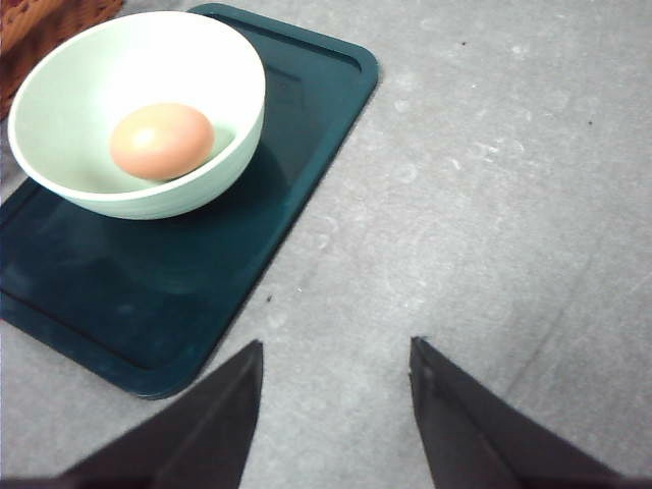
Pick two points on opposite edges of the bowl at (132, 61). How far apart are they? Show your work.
Real size ≈ 13.0 cm
Edge pixels: (9, 115), (263, 115)
Size in the image = 263 - 9 = 254 px
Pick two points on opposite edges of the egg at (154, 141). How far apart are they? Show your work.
Real size ≈ 5.9 cm
Edge pixels: (110, 141), (213, 141)
Size in the image = 213 - 110 = 103 px
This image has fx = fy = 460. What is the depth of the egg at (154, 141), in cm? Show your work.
Depth = focal length × real size / size in the image = 460 × 5.9 / 103 = 26.3 cm
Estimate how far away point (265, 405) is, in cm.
22.9
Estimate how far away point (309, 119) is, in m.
0.309
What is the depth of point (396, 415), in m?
0.226
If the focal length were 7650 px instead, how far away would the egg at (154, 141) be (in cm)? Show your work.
Depth = focal length × real size / size in the image = 7650 × 5.9 / 103 = 438.2 cm
